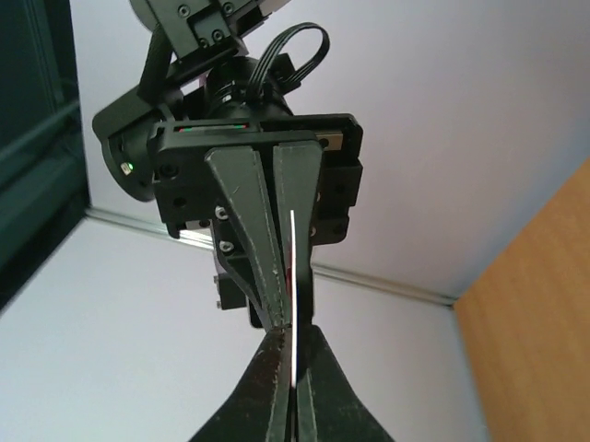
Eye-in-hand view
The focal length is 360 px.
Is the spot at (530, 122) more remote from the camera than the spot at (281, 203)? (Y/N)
Y

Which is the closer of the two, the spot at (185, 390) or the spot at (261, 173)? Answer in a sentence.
Comparing the spot at (185, 390) with the spot at (261, 173), the nearer to the camera is the spot at (261, 173).

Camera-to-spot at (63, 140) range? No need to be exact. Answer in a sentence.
The spot at (63, 140) sits 233 cm from the camera.

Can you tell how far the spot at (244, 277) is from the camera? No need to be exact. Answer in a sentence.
Looking through the camera, the spot at (244, 277) is about 16 cm away.

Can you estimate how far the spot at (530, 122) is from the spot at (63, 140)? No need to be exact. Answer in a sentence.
As the crow flies, the spot at (63, 140) to the spot at (530, 122) is 258 cm.

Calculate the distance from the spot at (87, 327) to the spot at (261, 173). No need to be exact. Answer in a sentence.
The real-world distance between the spot at (87, 327) and the spot at (261, 173) is approximately 66 cm.

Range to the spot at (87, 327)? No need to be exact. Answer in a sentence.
The camera sees the spot at (87, 327) at a depth of 65 cm.

